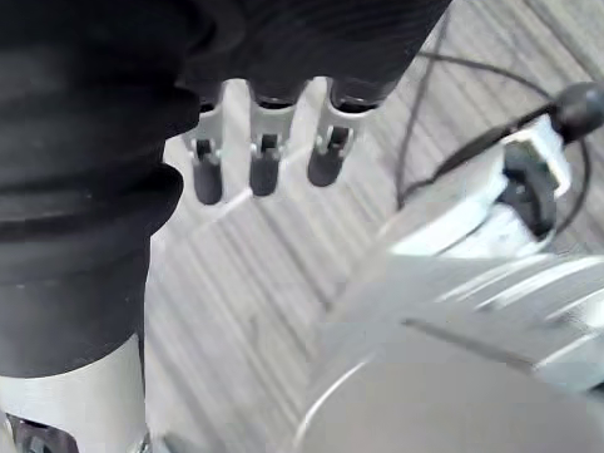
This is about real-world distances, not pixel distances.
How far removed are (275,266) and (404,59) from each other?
0.516 metres

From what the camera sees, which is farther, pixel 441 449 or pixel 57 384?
pixel 441 449

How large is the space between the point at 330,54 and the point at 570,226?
22.31 inches

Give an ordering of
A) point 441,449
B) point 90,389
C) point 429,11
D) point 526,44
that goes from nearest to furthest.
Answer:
point 90,389, point 429,11, point 441,449, point 526,44

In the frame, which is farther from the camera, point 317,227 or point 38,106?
point 317,227

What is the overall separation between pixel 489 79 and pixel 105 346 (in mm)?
615

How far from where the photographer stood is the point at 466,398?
13.1 cm

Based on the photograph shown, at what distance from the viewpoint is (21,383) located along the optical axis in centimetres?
5.5

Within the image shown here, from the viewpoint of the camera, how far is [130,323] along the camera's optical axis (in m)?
0.065

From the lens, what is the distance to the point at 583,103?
49.3 centimetres

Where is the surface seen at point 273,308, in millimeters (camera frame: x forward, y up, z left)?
(614, -133, 46)

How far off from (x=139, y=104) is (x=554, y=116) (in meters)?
0.563

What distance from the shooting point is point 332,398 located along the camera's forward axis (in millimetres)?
171

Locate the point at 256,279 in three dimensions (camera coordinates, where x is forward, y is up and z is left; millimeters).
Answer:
(619, -87, 76)

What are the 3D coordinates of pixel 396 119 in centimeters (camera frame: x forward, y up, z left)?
(58.1, 15.5, -13.6)

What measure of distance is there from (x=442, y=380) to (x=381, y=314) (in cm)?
6.3

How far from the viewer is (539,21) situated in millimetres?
546

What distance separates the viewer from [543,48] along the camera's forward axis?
546 millimetres

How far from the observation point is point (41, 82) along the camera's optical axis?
3.9 centimetres

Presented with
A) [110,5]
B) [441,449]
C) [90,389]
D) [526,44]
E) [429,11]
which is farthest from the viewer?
[526,44]

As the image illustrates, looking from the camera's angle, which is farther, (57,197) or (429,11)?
(429,11)

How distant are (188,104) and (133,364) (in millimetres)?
49

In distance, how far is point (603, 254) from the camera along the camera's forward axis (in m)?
0.542
